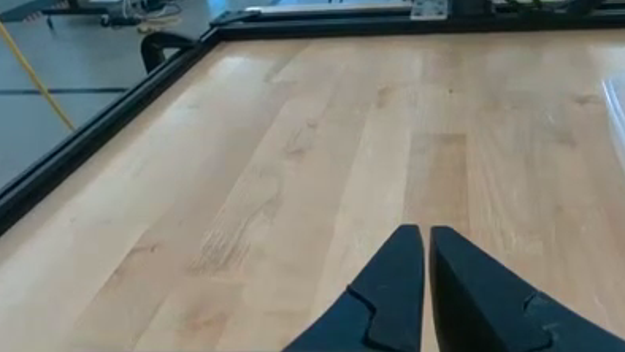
Let me know the depth of the spot at pixel (233, 309). Answer in cm.
Maybe 31.5cm.
What's the depth to the spot at pixel (519, 181)? Answer in cm.
The camera is 37.8cm from the spot at pixel (519, 181).
So how far is the spot at pixel (519, 181) from the spot at pixel (619, 225)? Answer in cm.
Roughly 8.1cm.
